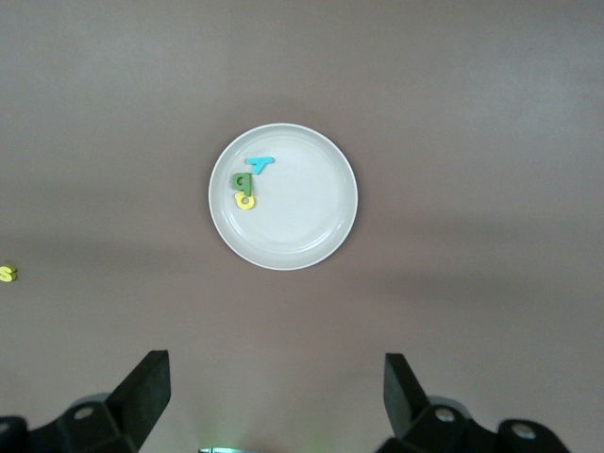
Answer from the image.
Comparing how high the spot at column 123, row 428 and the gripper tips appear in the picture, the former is lower.
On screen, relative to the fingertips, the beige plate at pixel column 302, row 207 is higher.
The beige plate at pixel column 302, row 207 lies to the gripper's right.
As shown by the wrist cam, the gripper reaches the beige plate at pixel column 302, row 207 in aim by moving up.
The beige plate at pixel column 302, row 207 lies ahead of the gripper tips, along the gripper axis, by 35.1 cm.
